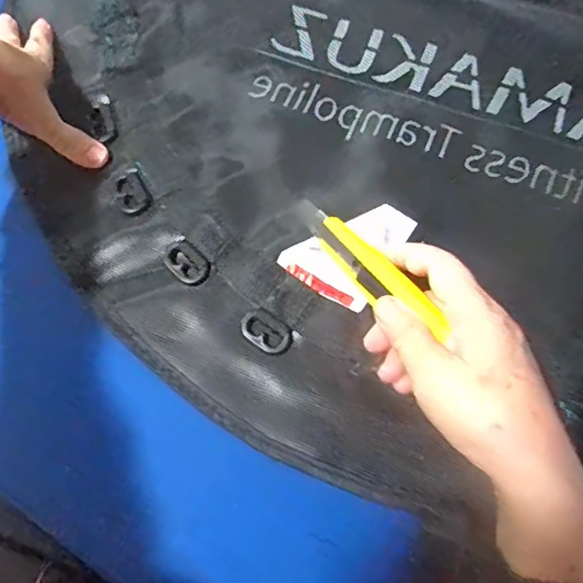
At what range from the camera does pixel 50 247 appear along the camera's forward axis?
0.442 m

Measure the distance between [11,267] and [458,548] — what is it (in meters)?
0.396

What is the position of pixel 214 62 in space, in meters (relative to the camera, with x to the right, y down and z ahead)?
(-0.070, -0.207, 0.478)

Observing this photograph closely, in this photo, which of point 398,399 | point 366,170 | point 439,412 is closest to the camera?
point 439,412

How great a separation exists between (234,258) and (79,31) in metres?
0.277

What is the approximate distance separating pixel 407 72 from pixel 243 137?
0.158 m

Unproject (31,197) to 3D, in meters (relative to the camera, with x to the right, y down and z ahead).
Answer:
(-0.220, -0.080, 0.447)

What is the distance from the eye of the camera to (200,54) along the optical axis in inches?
18.84

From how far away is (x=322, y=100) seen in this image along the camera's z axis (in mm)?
471

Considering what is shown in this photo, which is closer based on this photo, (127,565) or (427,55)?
(127,565)

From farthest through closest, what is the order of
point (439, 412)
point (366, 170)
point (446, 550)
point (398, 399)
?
point (366, 170) > point (398, 399) > point (446, 550) > point (439, 412)

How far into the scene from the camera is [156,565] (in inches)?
15.82

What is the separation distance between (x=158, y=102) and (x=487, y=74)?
29.0cm

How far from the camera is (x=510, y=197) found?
1.434 feet

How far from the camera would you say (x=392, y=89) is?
1.543 ft

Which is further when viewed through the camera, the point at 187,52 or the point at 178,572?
the point at 187,52

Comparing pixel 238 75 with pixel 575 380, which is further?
pixel 238 75

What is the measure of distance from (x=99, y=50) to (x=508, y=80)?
14.48 inches

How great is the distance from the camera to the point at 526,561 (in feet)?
0.876

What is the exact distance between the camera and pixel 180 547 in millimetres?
406

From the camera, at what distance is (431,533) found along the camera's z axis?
0.345 meters

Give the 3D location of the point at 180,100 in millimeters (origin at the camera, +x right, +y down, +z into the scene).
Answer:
(-99, -171, 472)

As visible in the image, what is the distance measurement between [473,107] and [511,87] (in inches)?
1.38
